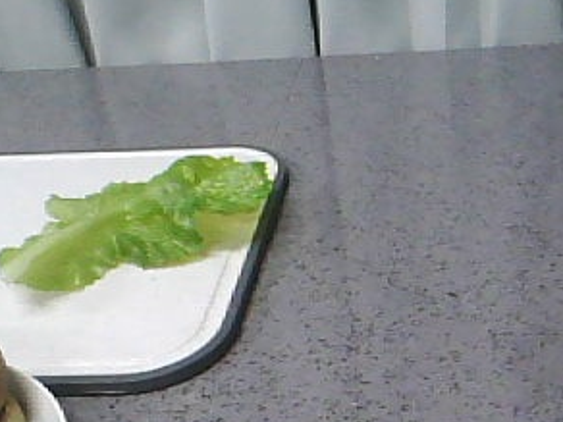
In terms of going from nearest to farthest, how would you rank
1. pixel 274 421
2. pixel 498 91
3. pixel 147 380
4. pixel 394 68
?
pixel 274 421 → pixel 147 380 → pixel 498 91 → pixel 394 68

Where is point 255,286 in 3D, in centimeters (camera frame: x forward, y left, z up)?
(49.8, 1.4, -3.9)

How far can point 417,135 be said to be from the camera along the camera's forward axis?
63.8cm

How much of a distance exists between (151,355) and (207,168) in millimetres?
159

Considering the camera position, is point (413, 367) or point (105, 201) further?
point (105, 201)

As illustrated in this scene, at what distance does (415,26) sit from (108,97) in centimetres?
25.2

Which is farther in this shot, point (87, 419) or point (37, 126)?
point (37, 126)

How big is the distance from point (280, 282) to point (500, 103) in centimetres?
26.0

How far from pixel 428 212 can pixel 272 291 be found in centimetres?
11.2

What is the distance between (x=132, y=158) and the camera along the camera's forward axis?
0.639m

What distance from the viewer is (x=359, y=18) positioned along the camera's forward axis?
781 mm

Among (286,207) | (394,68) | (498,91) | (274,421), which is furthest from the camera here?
(394,68)

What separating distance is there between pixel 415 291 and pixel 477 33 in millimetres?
366

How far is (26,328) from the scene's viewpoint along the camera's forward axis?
478 mm

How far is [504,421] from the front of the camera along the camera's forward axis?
1.249ft

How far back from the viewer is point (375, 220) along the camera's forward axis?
1.779ft

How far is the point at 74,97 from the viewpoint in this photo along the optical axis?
0.772 metres

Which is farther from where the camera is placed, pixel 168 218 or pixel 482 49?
pixel 482 49

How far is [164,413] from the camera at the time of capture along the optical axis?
16.32 inches

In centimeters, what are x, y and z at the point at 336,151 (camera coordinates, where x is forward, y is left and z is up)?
(63.2, -3.7, 4.0)

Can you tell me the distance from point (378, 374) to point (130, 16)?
48.4cm

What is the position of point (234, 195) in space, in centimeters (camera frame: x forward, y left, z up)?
(53.2, 2.6, 0.8)

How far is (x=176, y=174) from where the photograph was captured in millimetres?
560
